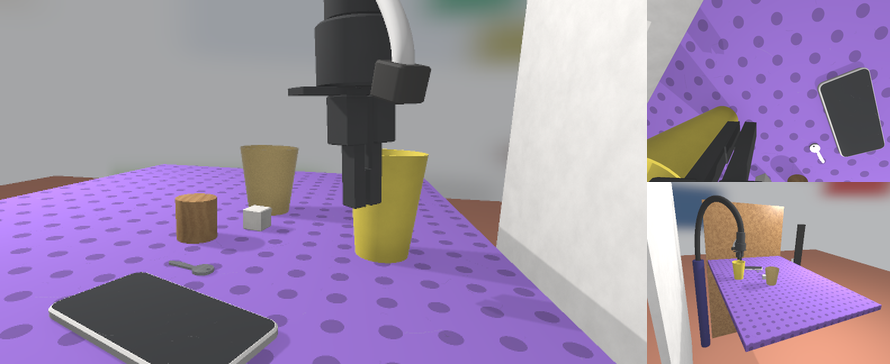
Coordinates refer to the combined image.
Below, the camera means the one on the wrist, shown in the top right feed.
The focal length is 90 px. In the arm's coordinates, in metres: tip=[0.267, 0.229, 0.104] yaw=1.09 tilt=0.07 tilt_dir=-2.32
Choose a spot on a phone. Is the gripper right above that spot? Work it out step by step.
Phone: pixel (852, 112)
Where the gripper would land: (756, 103)
Offset right in the picture ≈ 0.163 m
Offset up in the picture ≈ -0.002 m
Picture right, in the arm's axes = (cos(yaw), sin(yaw)) = (cos(1.09), sin(1.09)) = (0.462, 0.887)
Picture up, in the arm's axes = (-sin(yaw), cos(yaw)) = (-0.887, 0.462)
Move = offset right · picture right + offset up · picture up = 0.163 · (0.462, 0.887) + (-0.002) · (-0.887, 0.462) = (0.077, 0.144) m
Target = tip + move = (0.267, 0.229) + (0.077, 0.144) = (0.344, 0.373) m
Distance to move = √(0.077² + 0.144²) = 0.163 m
Lined up (within 0.02 m)? 0.163 ≥ 0.02, so no
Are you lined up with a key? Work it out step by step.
Key: pixel (816, 150)
Where the gripper would land: (756, 103)
Offset right in the picture ≈ 0.122 m
Offset up in the picture ≈ -0.091 m
Picture right, in the arm's axes = (cos(yaw), sin(yaw)) = (cos(1.09), sin(1.09)) = (0.462, 0.887)
Picture up, in the arm's axes = (-sin(yaw), cos(yaw)) = (-0.887, 0.462)
Move = offset right · picture right + offset up · picture up = 0.122 · (0.462, 0.887) + (-0.091) · (-0.887, 0.462) = (0.137, 0.066) m
Target = tip + move = (0.267, 0.229) + (0.137, 0.066) = (0.404, 0.295) m
Distance to move = √(0.137² + 0.066²) = 0.152 m
Lined up (within 0.02 m)? 0.152 ≥ 0.02, so no
